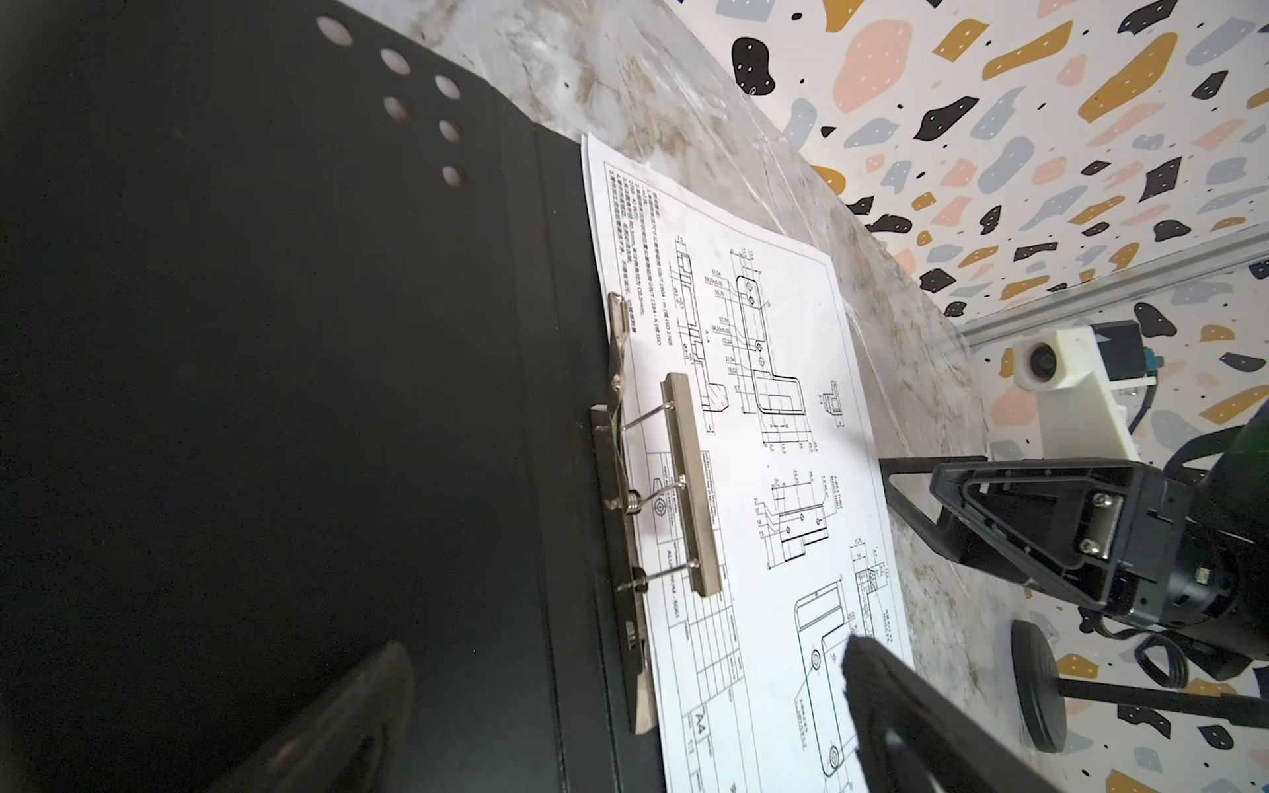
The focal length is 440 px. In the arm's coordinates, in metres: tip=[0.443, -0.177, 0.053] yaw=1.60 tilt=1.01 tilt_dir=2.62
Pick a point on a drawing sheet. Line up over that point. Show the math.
Drawing sheet: pixel (737, 312)
Going straight down, the gripper lands at: (534, 655)
Offset right in the picture ~ 0.109 m
Offset up in the picture ~ 0.142 m
Picture right, in the arm's axes = (cos(yaw), sin(yaw)) = (cos(1.60), sin(1.60)) = (-0.029, 1.000)
Picture up, in the arm's axes = (-sin(yaw), cos(yaw)) = (-1.000, -0.029)
Move = offset right * picture right + offset up * picture up = 0.109 * (-0.029, 1.000) + 0.142 * (-1.000, -0.029) = (-0.145, 0.105) m
New position = tip + move = (0.443, -0.177) + (-0.145, 0.105) = (0.298, -0.072) m
Length of the move = sqrt((-0.145)**2 + 0.105**2) = 0.179 m
Already lined up (within 0.02 m)? 0.179 >= 0.02, so no
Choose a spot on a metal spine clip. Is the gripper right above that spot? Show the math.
Metal spine clip: pixel (623, 499)
Going straight down, the gripper lands at: (534, 655)
Offset right in the picture ~ 0.028 m
Offset up in the picture ~ 0.041 m
Picture right, in the arm's axes = (cos(yaw), sin(yaw)) = (cos(1.60), sin(1.60)) = (-0.029, 1.000)
Picture up, in the arm's axes = (-sin(yaw), cos(yaw)) = (-1.000, -0.029)
Move = offset right * picture right + offset up * picture up = 0.028 * (-0.029, 1.000) + 0.041 * (-1.000, -0.029) = (-0.042, 0.027) m
New position = tip + move = (0.443, -0.177) + (-0.042, 0.027) = (0.401, -0.150) m
Length of the move = sqrt((-0.042)**2 + 0.027**2) = 0.050 m
Lined up (within 0.02 m)? 0.050 >= 0.02, so no
